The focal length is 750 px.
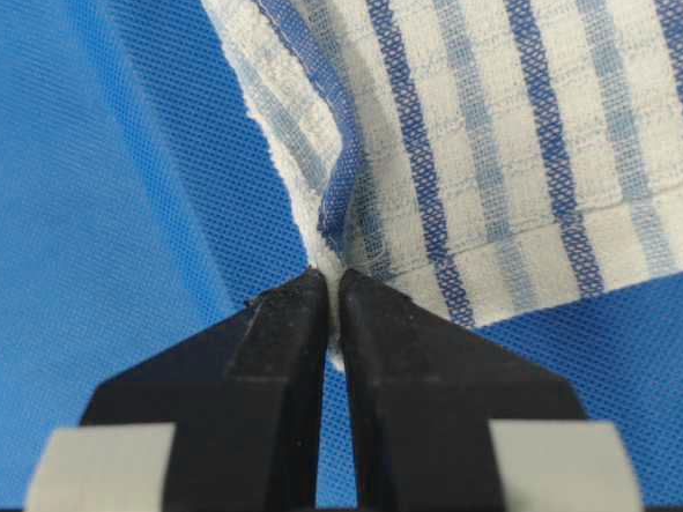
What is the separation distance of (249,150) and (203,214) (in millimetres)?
19

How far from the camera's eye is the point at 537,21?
0.552 ft

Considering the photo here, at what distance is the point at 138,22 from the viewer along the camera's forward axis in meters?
0.176

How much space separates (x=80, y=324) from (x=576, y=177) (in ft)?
0.431

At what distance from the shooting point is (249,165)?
17.2cm

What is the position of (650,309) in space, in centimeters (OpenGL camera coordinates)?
(6.4, -1.1, -15.7)

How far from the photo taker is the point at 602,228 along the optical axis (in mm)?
155

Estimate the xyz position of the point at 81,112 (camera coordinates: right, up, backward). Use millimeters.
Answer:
(-66, 37, -191)

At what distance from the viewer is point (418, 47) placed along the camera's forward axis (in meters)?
0.170

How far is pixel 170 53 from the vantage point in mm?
174

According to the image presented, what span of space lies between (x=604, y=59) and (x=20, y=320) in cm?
16.4

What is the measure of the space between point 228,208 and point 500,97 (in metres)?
0.067

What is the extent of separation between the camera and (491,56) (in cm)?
16.9

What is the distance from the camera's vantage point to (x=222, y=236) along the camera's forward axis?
0.177 m

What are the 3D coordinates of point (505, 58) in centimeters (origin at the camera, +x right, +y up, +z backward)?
(3.7, 4.4, -16.9)

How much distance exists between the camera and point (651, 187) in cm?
15.2

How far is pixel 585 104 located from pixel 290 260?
0.074 m

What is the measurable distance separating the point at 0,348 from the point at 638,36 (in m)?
0.183
